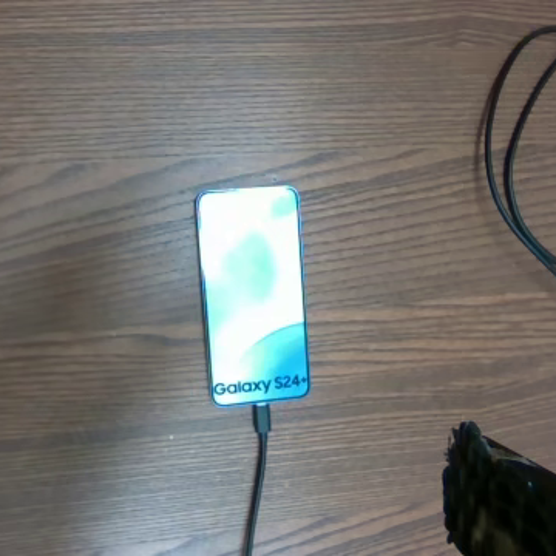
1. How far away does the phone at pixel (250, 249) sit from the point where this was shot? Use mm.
367
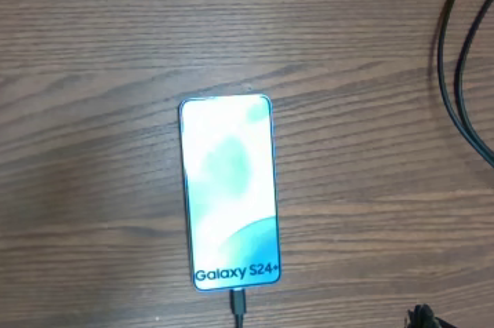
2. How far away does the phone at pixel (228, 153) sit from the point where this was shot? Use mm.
367
